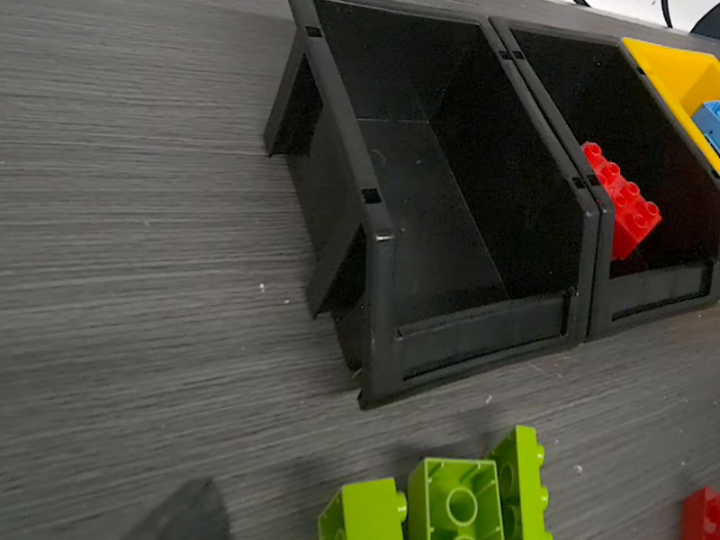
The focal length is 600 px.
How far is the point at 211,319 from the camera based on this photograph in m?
0.282

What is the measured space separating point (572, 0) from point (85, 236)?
0.587 metres

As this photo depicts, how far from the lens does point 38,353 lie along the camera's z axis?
0.257 m

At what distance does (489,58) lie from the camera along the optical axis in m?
0.320

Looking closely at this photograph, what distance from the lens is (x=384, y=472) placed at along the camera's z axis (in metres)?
0.267

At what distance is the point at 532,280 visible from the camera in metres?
0.305

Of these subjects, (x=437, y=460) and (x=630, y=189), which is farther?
(x=630, y=189)

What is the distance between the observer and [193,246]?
297 mm

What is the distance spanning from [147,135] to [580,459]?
260mm

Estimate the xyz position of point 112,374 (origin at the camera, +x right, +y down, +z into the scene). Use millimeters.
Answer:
(-86, 33, 259)

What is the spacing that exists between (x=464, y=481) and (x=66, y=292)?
17.0 cm

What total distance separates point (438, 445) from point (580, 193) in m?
0.125

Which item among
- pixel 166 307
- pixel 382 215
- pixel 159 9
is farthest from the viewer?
pixel 159 9

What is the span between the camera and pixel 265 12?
409mm

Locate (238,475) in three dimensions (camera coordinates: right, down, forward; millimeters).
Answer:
(-40, 68, 252)

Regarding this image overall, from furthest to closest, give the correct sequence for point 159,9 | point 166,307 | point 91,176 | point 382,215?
point 159,9
point 91,176
point 166,307
point 382,215

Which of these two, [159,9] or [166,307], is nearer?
[166,307]

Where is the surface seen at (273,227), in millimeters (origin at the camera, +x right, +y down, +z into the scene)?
(-39, -22, 315)

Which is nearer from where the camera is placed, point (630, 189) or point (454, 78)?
point (630, 189)

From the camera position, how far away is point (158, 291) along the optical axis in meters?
0.282

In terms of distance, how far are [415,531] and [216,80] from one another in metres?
0.247

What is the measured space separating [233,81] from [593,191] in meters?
0.214

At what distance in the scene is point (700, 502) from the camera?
0.281 meters
